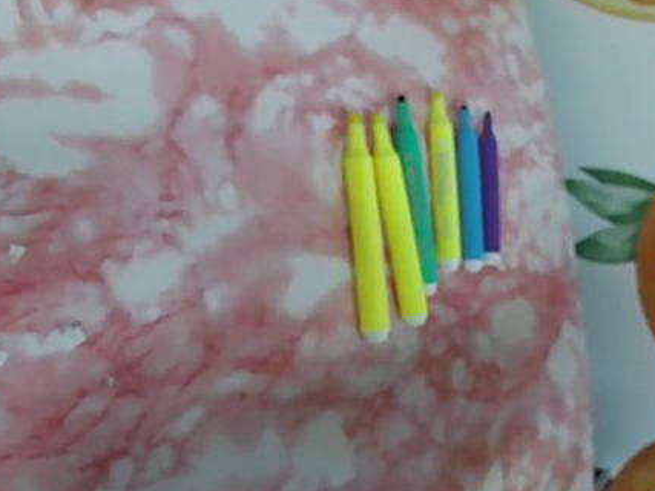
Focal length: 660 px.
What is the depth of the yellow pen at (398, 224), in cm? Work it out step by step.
True size ≈ 12.3 cm
Endpoints: (379, 115), (416, 326)
Apparent size = √((416 − 379)² + (326 − 115)²) = 214 px
Distance = focal length × true size ÷ apparent size = 660 × 12.3 ÷ 214 = 37.9 cm
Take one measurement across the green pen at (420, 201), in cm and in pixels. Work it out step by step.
True size ≈ 11.9 cm
Endpoints: (399, 97), (438, 283)
Apparent size = √((438 − 399)² + (283 − 97)²) = 190 px
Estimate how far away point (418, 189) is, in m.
0.374
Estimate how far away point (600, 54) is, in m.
0.587
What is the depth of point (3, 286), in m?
0.209
